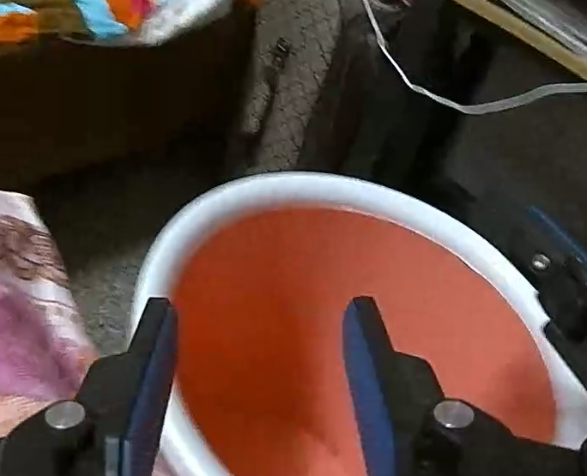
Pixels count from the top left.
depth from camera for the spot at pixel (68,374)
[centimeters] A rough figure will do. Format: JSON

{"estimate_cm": 20}

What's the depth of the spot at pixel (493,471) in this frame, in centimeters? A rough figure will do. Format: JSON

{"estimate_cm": 7}

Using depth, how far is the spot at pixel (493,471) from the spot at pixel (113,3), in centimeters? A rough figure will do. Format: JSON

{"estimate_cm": 70}

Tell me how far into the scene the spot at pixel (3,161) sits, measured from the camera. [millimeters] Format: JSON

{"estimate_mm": 609}

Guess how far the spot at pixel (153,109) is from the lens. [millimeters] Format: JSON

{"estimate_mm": 756}

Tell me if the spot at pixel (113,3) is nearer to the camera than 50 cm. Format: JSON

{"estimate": false}

